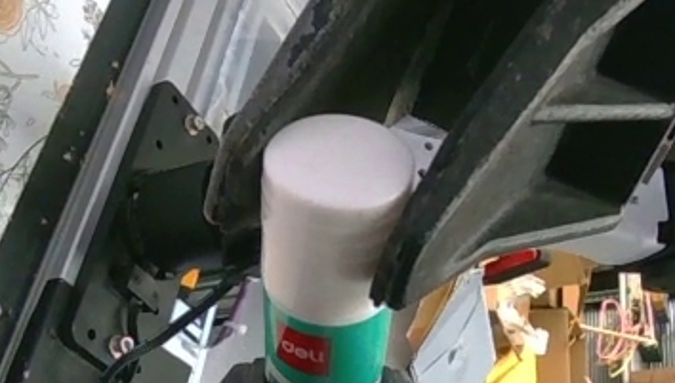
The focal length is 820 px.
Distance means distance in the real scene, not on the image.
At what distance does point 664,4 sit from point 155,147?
16.32 inches

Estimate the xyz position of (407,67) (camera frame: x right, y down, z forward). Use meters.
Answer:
(0.013, -0.023, 0.156)

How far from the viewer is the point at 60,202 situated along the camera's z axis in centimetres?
46.3

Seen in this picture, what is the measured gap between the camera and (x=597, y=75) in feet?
0.492

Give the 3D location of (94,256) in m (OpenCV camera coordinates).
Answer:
(-0.137, 0.037, 0.460)

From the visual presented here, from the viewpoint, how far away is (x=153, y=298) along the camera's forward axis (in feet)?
1.606

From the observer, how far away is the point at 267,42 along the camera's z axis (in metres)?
0.698

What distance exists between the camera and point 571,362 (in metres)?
3.497

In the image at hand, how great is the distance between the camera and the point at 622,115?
0.143m

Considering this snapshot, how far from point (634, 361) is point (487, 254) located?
404.6cm

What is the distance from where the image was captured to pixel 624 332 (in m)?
3.788

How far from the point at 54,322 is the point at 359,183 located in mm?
368

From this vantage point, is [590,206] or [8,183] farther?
[8,183]

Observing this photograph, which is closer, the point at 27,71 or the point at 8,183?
the point at 8,183

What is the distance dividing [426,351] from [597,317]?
11.339 ft

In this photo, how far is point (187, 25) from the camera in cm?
60.3

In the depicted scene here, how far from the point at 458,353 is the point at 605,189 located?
30.63 inches

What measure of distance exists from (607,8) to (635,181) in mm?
54

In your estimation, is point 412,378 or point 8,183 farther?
point 412,378

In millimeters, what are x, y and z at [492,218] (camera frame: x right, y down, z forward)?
(25, 4, 131)

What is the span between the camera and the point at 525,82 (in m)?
0.112

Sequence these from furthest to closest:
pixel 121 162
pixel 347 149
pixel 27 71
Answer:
pixel 121 162
pixel 27 71
pixel 347 149

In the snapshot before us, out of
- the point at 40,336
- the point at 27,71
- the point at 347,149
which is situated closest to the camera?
the point at 347,149
